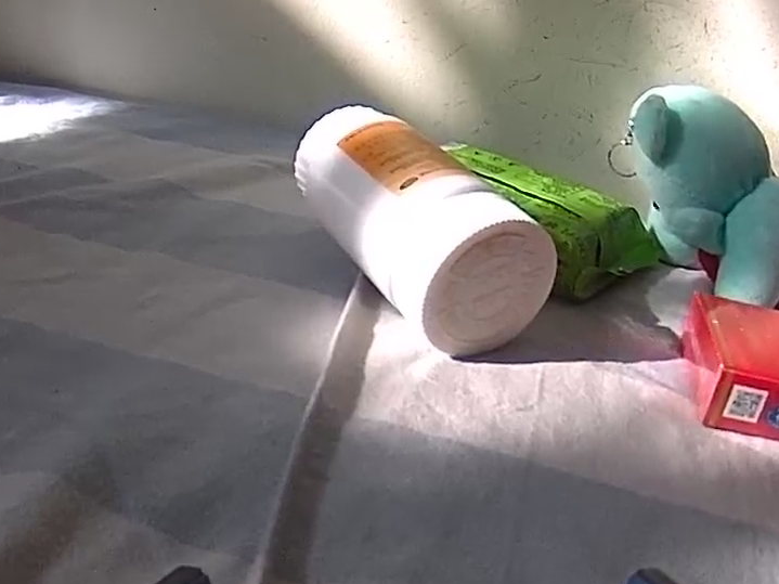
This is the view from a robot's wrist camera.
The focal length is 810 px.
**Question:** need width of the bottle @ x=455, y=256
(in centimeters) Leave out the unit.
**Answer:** 5

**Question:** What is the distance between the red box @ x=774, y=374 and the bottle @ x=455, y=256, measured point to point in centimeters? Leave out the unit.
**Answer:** 11

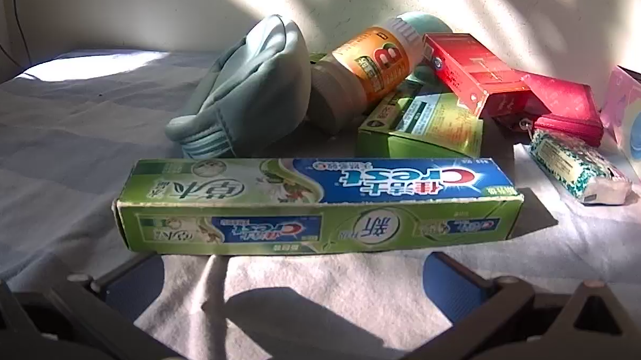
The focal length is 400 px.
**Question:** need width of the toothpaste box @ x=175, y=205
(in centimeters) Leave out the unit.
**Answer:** 5

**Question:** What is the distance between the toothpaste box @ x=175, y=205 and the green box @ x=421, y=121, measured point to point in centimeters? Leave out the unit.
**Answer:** 17

